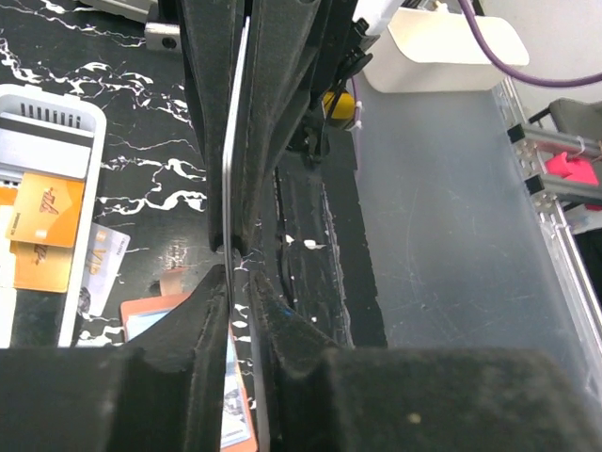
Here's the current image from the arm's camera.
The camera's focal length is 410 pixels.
Query: From the viewpoint of someone looking back toward the camera, is the white basket at [25, 101] on their right or left?
1. left 2. right
Result: 2
Query: Sideways bump of the thin credit card at [108, 242] with the gripper: trailing edge is right or left, camera view?
1. right 2. left
Result: 1
Query: To push the orange-gold card at [47, 206] off the farther of the photo's left and right edges, which side of it do I poke, right or left?
1. right 2. left
Result: 2
Query: If the robot shifts sideways to the camera's right, does it go away from or toward the white basket at [25, 101]?
1. away from 2. toward
Result: 1
